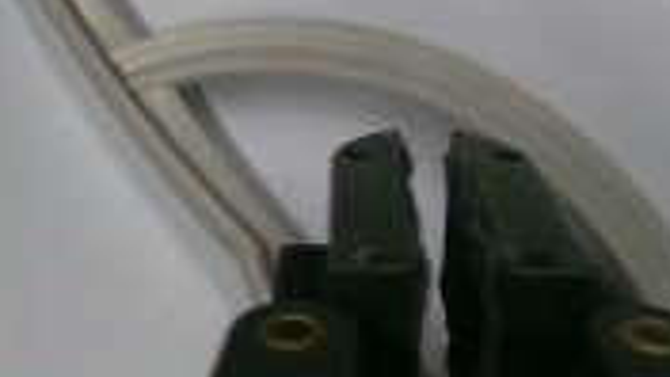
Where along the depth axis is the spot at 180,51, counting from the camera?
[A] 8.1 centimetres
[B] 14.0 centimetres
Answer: [B] 14.0 centimetres
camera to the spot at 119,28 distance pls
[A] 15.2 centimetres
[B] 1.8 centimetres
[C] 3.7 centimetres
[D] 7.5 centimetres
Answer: [A] 15.2 centimetres
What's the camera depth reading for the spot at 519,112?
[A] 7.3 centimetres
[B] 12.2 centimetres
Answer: [B] 12.2 centimetres
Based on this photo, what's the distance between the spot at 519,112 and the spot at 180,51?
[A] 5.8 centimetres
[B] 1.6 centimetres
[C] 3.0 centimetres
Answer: [A] 5.8 centimetres
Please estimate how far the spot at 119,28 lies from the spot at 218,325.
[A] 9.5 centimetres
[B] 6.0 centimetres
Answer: [B] 6.0 centimetres
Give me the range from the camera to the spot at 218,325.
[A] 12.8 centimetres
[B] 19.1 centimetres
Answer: [A] 12.8 centimetres
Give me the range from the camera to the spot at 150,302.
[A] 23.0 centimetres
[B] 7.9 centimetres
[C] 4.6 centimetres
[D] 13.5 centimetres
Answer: [D] 13.5 centimetres
